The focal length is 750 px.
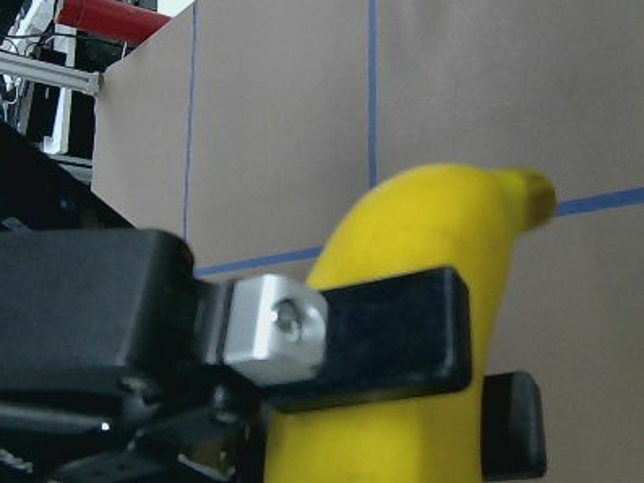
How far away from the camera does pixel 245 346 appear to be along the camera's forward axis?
0.13 metres

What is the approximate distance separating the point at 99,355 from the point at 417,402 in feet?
0.18

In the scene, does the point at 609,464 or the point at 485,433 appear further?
the point at 609,464

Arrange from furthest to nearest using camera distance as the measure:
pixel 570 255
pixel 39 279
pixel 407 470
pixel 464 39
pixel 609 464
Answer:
pixel 464 39 → pixel 570 255 → pixel 609 464 → pixel 39 279 → pixel 407 470

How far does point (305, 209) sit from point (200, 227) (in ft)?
0.81

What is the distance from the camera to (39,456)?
178 millimetres

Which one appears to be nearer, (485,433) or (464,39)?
(485,433)

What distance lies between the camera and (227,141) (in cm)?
95.4

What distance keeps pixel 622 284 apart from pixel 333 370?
40.3 cm

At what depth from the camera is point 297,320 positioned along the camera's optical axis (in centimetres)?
13.7

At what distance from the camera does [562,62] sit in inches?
21.34

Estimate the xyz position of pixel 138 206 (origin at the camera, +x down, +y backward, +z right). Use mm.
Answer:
(-55, -1177, -289)

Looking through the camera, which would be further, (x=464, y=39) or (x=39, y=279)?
(x=464, y=39)

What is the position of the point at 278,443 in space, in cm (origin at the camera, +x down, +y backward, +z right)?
(3.8, -14.3, -0.8)

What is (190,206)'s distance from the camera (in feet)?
3.36

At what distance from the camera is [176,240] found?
142 millimetres

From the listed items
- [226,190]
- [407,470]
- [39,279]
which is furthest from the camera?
[226,190]

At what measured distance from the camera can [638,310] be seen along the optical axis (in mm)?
477

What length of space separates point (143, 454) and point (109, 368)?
0.04 meters

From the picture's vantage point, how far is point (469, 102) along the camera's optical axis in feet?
2.02

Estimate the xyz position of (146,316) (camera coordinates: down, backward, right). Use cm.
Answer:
(1.3, -13.2, -3.1)

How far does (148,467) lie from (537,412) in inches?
3.51

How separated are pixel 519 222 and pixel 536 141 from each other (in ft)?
1.36
